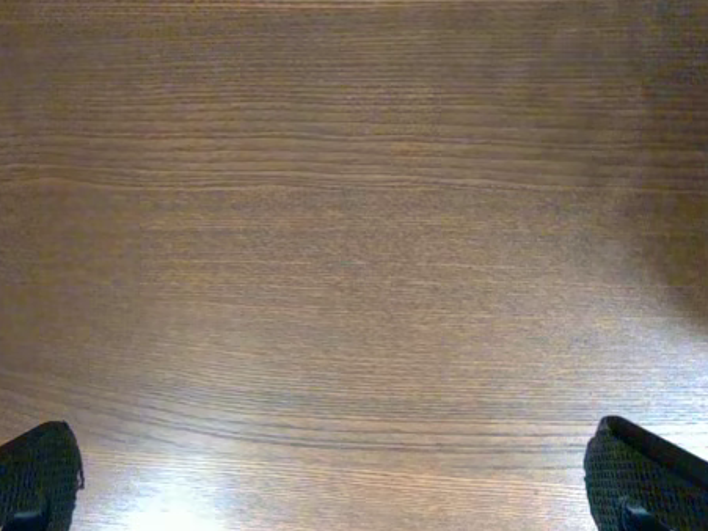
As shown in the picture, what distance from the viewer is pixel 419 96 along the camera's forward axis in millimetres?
297

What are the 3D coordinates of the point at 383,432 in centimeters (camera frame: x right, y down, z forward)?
(1.8, 10.5, 32.0)

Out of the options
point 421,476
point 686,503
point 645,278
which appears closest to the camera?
point 686,503

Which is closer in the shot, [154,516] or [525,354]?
[525,354]

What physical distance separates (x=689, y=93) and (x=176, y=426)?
14.44 inches

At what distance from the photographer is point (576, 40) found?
0.286 meters

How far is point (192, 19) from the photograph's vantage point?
307 mm

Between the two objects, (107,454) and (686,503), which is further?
(107,454)

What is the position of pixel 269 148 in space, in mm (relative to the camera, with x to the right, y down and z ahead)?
(-52, -71, 309)

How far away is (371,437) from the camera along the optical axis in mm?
321

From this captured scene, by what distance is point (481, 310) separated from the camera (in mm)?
306

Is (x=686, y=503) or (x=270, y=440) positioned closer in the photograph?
(x=686, y=503)

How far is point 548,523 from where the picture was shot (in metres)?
0.314

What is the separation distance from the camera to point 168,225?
32.1 cm

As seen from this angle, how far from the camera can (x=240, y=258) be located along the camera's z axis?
12.51 inches

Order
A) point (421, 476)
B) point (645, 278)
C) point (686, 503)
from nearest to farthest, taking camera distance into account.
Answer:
point (686, 503), point (645, 278), point (421, 476)

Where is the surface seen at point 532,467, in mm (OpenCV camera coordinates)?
(109, 123, 312)

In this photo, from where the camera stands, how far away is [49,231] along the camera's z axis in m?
0.330

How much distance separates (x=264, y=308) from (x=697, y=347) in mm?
256

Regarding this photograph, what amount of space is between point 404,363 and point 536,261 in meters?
0.099

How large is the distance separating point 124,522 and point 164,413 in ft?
0.283

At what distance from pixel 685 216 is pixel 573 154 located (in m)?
0.071

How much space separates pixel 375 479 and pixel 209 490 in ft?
0.367
